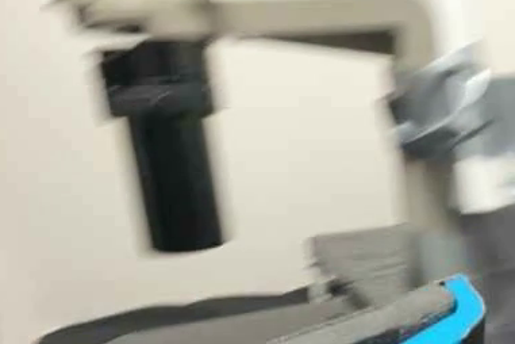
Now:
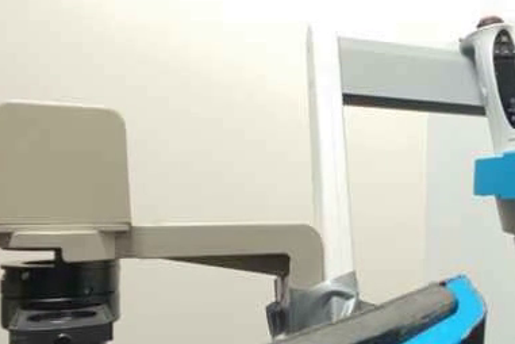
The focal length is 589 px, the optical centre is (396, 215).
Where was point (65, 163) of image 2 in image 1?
out of view
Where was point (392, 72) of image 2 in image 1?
out of view
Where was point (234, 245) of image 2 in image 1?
[330, 21]
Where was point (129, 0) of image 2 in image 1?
out of view
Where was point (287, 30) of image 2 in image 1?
out of view
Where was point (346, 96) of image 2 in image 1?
out of view
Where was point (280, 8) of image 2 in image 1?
out of view
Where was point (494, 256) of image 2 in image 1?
out of view
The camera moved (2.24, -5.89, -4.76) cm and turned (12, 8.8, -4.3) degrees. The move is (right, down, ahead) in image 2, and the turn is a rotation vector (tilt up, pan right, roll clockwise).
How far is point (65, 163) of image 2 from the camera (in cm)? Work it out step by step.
Match in image 1: out of view, so can't triangulate
Depth by eye ≈ 32.3 cm
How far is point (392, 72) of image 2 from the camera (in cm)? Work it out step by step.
Match in image 1: out of view, so can't triangulate
Depth by eye ≈ 45.6 cm
